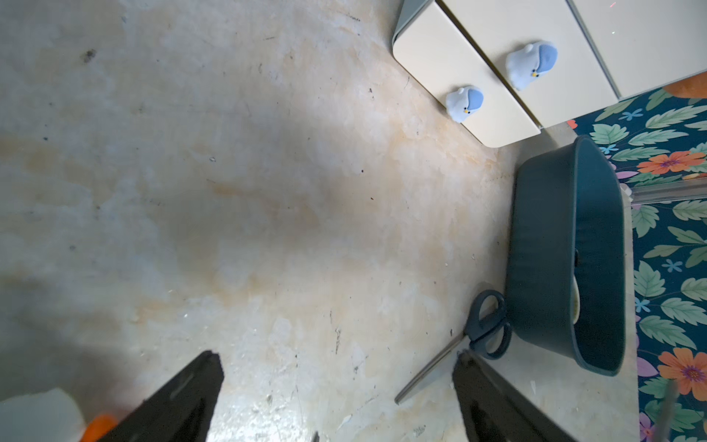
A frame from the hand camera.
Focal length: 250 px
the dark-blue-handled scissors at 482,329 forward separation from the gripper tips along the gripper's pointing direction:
4.6 inches
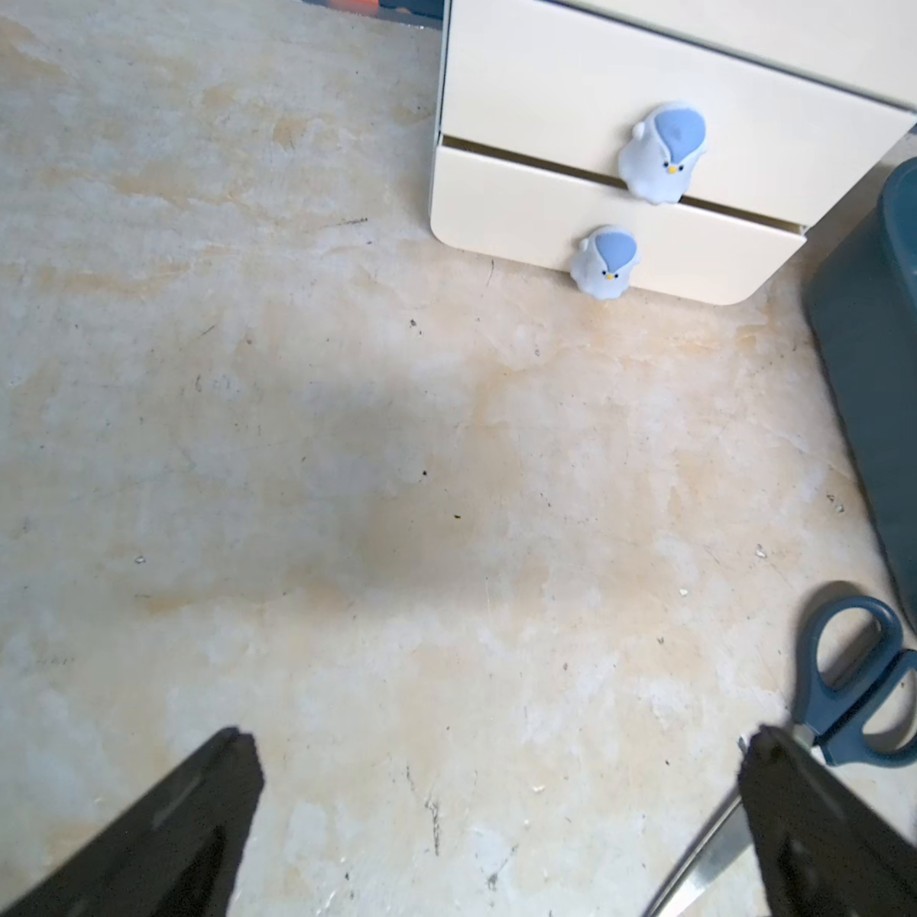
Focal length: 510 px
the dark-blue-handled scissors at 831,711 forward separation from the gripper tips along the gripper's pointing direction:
3.4 inches
